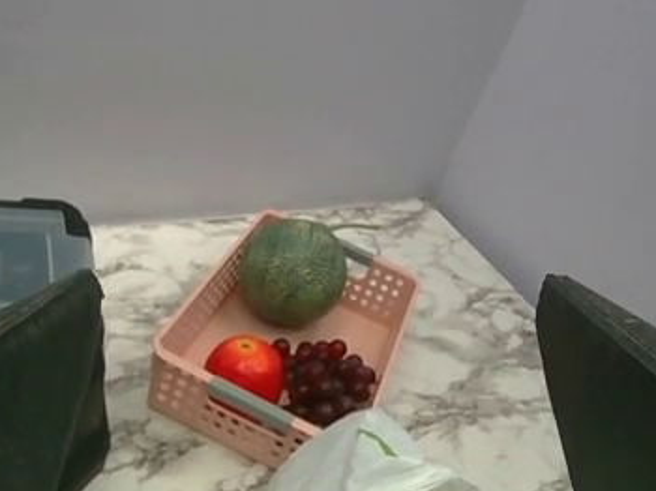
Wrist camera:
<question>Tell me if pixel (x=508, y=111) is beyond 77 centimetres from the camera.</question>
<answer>Yes.</answer>
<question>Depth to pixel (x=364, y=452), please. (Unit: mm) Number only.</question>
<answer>400</answer>
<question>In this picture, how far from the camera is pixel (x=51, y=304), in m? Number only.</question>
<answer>0.131</answer>
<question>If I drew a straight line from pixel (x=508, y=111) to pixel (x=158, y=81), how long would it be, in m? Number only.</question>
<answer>0.544</answer>
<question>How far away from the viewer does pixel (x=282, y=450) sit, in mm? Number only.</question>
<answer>677</answer>
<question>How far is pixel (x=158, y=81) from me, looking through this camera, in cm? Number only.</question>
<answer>82.5</answer>
